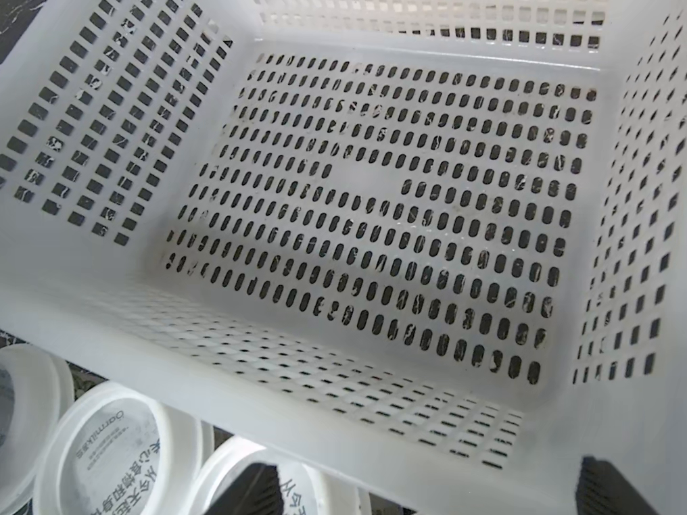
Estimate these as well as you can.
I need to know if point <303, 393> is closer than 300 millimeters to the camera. yes
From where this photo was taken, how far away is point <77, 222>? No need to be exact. approximately 305 millimeters
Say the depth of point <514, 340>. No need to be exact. approximately 222 millimeters
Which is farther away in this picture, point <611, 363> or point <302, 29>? point <302, 29>
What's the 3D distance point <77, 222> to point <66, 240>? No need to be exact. approximately 11 millimeters
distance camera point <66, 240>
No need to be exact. approximately 301 millimeters
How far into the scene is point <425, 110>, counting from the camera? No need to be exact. approximately 290 millimeters
